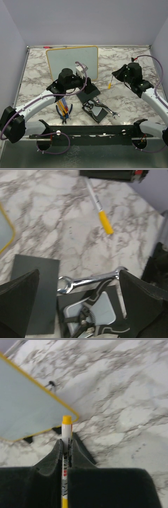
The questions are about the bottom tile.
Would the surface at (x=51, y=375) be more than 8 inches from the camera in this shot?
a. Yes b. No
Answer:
a
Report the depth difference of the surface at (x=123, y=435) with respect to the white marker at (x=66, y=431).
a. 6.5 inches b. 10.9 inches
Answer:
a
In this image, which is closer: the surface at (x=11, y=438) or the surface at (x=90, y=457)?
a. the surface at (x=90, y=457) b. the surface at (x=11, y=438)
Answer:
a
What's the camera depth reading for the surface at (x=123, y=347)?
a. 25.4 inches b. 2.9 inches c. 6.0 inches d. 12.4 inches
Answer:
d
